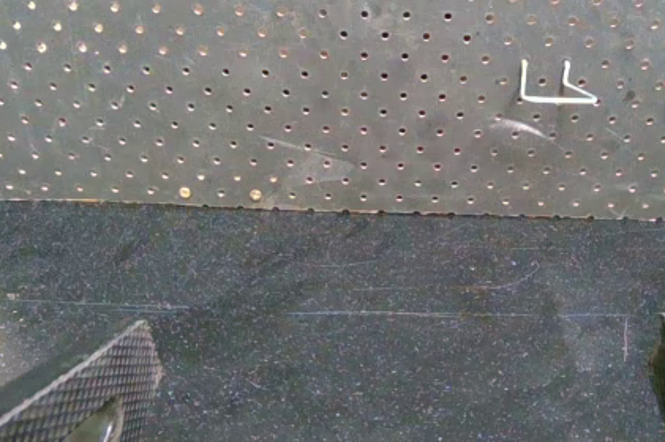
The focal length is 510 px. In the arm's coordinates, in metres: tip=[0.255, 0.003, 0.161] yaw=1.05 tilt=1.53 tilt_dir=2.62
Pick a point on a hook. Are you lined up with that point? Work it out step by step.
Hook: at (588, 100)
Spot straight below the gripper: below the image
Error right in the image ≈ 0.112 m
Error up in the image ≈ 0.239 m
Image right, in the arm's axes = (cos(yaw), sin(yaw)) = (cos(1.05), sin(1.05)) = (0.498, 0.867)
Image up, in the arm's axes = (-sin(yaw), cos(yaw)) = (-0.867, 0.498)
Move = error right * image right + error up * image up = 0.112 * (0.498, 0.867) + 0.239 * (-0.867, 0.498) = (-0.151, 0.216) m
Goal = tip + move = (0.255, 0.003) + (-0.151, 0.216) = (0.104, 0.219) m
Distance to move = sqrt((-0.151)^2 + 0.216^2) = 0.264 m
Lined up (within 0.02 m)? 0.264 >= 0.02, so no
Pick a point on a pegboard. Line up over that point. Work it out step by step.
Pegboard: at (202, 40)
Spot straight below the gripper: below the image
Error right in the image ≈ -0.135 m
Error up in the image ≈ 0.248 m
Image right, in the arm's axes = (cos(yaw), sin(yaw)) = (cos(1.05), sin(1.05)) = (0.498, 0.867)
Image up, in the arm's axes = (-sin(yaw), cos(yaw)) = (-0.867, 0.498)
Move = error right * image right + error up * image up = -0.135 * (0.498, 0.867) + 0.248 * (-0.867, 0.498) = (-0.282, 0.006) m
Goal = tip + move = (0.255, 0.003) + (-0.282, 0.006) = (-0.027, 0.009) m
Distance to move = sqrt((-0.282)^2 + 0.006^2) = 0.282 m
Lined up already (within 0.02 m)? 0.282 >= 0.02, so no
